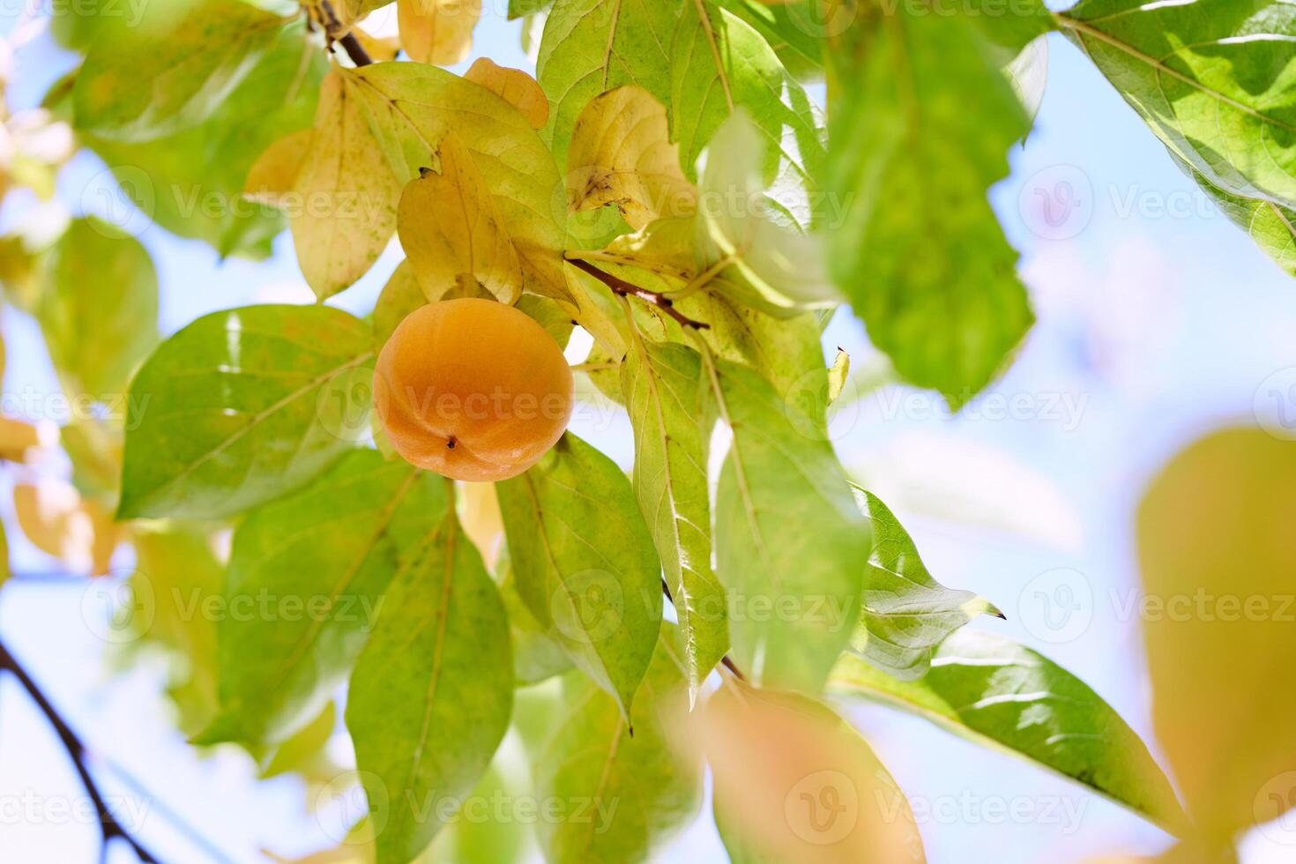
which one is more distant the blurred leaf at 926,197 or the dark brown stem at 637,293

dark brown stem

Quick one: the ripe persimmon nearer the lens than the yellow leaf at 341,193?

Yes.

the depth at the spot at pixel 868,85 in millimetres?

375

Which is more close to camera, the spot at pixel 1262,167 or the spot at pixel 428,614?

spot at pixel 1262,167

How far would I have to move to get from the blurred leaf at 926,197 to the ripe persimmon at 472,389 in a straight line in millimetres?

182

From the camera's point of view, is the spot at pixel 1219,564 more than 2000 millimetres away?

No.

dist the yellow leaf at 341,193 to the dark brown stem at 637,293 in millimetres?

182

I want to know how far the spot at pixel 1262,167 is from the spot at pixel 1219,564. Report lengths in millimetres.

388

